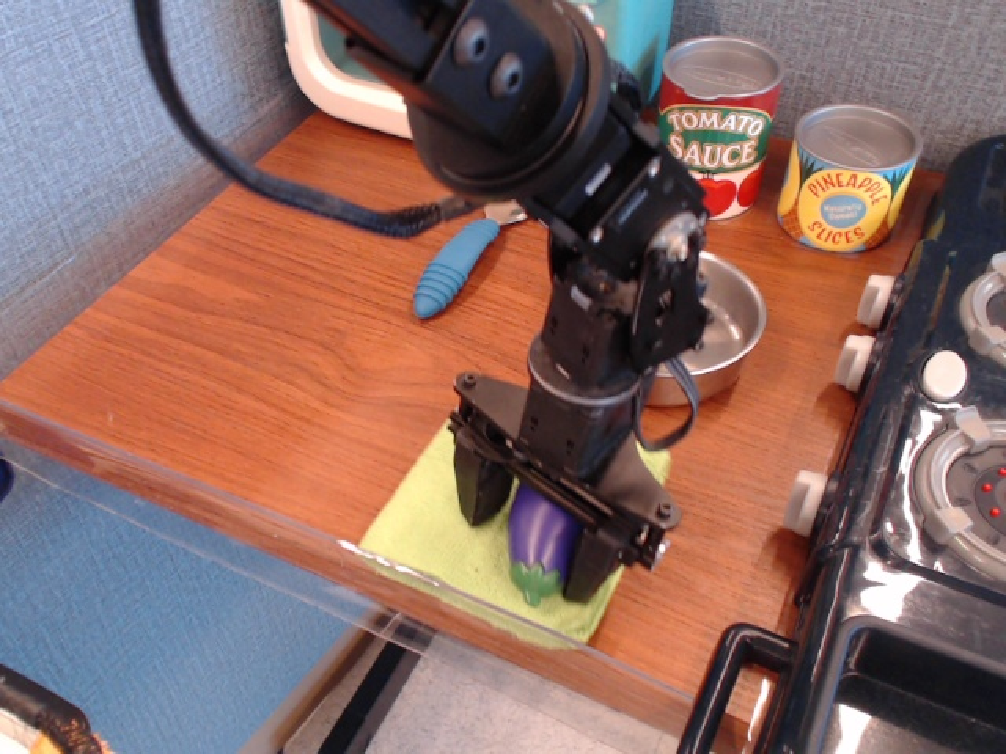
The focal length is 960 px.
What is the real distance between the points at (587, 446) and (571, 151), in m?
0.154
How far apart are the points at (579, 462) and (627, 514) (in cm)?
3.0
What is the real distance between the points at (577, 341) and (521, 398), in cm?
6.9
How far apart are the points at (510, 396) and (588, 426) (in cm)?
5.2
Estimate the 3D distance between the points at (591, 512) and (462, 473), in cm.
5.7
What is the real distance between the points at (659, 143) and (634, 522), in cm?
16.2
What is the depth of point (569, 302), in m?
0.303
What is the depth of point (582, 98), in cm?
19.5
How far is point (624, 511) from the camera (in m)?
0.343
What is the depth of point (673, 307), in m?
0.294
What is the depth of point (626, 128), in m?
0.230
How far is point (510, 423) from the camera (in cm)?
36.2
